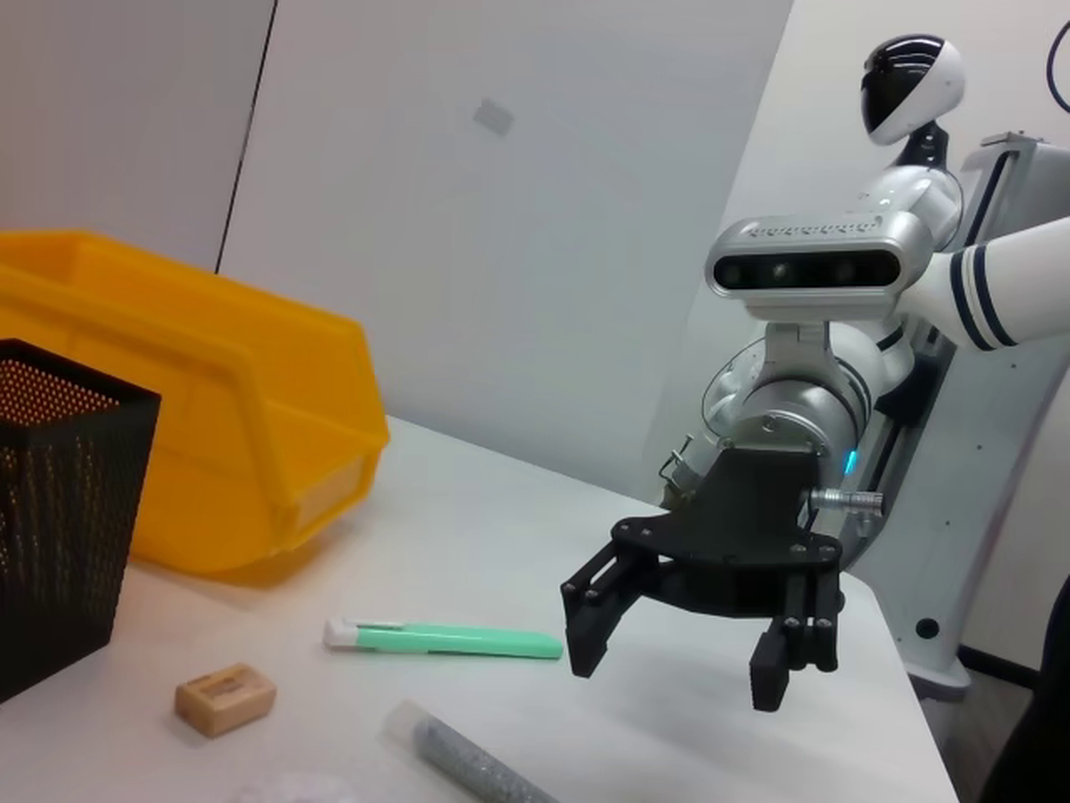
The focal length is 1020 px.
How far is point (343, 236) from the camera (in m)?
0.872
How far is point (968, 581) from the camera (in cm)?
197.9
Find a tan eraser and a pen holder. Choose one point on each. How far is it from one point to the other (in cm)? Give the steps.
Tan eraser: at (228, 698), depth: about 39.1 cm
Pen holder: at (76, 425), depth: about 35.2 cm
Difference in the image plane: about 11.2 cm
Depth difference = 39.1 - 35.2 = 3.9 cm
Total distance = sqrt(difference in the image plane^2 + depth difference^2) = sqrt(11.2^2 + 3.9^2) = 11.9 cm
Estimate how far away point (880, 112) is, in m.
2.012
